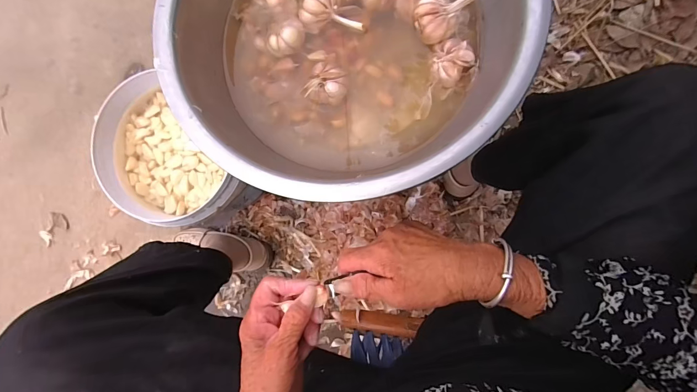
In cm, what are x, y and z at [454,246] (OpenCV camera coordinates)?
(9.2, 4.4, 29.5)

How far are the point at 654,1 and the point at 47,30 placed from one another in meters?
1.44

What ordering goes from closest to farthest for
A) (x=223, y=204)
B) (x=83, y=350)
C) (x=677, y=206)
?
(x=677, y=206), (x=83, y=350), (x=223, y=204)

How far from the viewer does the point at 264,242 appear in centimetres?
80.5

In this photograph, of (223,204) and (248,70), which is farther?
(223,204)

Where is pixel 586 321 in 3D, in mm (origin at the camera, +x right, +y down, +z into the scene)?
(185, 97, 262)

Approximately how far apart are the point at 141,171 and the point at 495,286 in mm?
634

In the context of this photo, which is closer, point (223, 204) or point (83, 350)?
point (83, 350)

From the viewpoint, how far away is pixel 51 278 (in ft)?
2.85

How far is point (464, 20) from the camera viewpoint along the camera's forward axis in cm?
40.0

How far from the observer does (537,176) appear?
38.0cm

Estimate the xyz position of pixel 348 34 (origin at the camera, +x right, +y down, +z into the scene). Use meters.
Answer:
(0.000, -0.205, 0.429)

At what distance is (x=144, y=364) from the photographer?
363 millimetres

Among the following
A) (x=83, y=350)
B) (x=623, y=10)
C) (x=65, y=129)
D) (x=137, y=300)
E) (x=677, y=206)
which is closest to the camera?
(x=677, y=206)

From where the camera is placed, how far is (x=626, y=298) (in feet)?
0.84

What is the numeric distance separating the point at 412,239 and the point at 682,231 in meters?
0.22

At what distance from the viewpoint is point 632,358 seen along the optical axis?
263mm

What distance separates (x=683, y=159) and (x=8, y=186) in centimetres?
132.1

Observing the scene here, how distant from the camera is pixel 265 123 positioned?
1.401 ft

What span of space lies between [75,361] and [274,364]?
21.9 centimetres

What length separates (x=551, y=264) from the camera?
280 millimetres

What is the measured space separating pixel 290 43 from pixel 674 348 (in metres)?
0.47

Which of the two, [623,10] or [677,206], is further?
[623,10]
